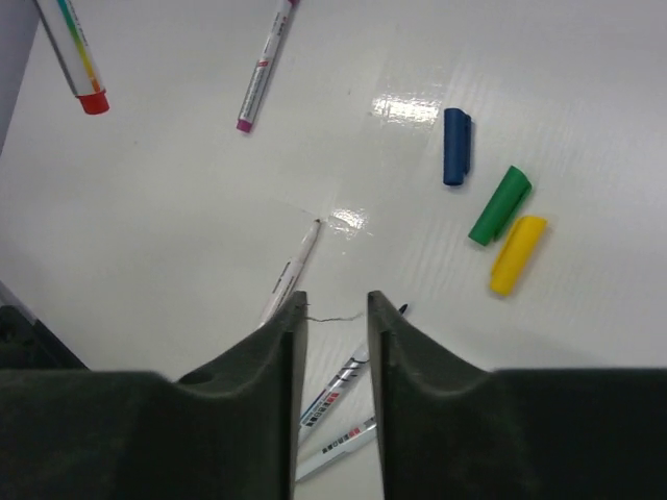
Q: Relative to the blue cap at column 456, row 122, is steering to the right a move away from or toward it?
A: toward
Q: If a curtain were drawn across the photo starting from the left edge, would the yellow cap at column 526, row 231 be hidden before the centre is?
A: no
Q: Cropping in from just one edge, from which edge, bottom or top, would the yellow cap at column 526, row 231 survive longer than the blue cap at column 456, row 122?
A: top
Q: If the blue cap at column 456, row 122 gets towed away from the middle of the image, which side goes last, left or right?
A: left
